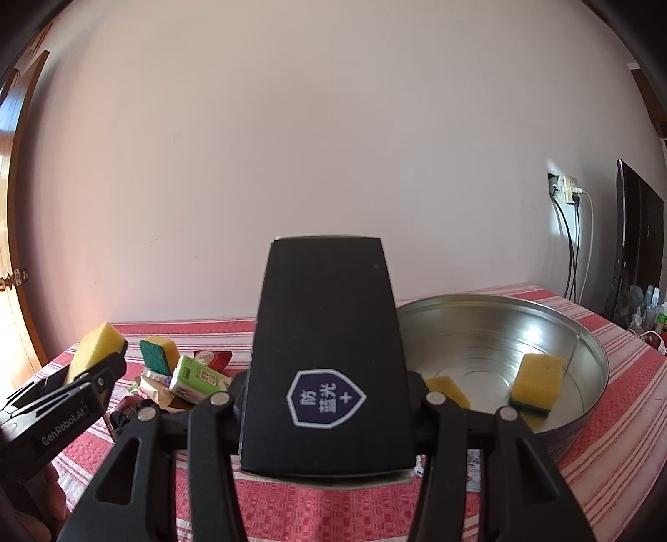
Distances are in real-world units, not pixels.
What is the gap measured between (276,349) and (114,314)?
71.3 centimetres

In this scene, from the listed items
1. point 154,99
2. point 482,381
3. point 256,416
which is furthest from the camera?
point 154,99

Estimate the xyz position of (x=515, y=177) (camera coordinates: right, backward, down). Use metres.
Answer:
(0.444, -0.440, -0.253)

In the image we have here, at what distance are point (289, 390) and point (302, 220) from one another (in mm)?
425

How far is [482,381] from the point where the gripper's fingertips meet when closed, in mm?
213

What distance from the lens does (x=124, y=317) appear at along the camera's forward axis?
0.52 metres

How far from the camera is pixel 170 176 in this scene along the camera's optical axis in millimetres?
425

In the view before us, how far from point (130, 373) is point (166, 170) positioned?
0.40 m

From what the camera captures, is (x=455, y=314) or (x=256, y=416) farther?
(x=455, y=314)

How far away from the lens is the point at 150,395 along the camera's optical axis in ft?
0.61

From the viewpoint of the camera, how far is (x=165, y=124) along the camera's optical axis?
1.268ft

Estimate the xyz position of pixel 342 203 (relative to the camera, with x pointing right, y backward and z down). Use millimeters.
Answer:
(28, -458, -152)

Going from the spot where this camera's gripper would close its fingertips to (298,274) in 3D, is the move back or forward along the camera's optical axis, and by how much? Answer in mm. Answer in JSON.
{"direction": "back", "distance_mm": 26}

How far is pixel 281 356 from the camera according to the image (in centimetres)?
7.8

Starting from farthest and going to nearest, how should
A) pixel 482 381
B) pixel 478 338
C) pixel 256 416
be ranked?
1. pixel 478 338
2. pixel 482 381
3. pixel 256 416

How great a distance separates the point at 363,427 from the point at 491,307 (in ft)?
1.04

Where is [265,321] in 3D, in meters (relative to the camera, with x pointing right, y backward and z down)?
(-0.022, -0.088, 0.013)

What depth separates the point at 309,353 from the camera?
0.08 meters

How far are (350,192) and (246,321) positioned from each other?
320mm

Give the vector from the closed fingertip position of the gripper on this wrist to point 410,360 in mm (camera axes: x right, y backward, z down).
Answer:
(97, -152, 51)

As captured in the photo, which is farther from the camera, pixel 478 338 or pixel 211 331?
pixel 211 331

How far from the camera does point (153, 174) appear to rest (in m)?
0.42

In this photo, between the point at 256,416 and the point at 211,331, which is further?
the point at 211,331

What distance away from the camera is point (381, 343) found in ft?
0.27

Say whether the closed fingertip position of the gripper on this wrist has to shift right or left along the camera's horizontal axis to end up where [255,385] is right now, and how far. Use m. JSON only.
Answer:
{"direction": "left", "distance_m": 0.023}

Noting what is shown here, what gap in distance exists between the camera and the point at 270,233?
47.0cm

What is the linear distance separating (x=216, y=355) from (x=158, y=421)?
259mm
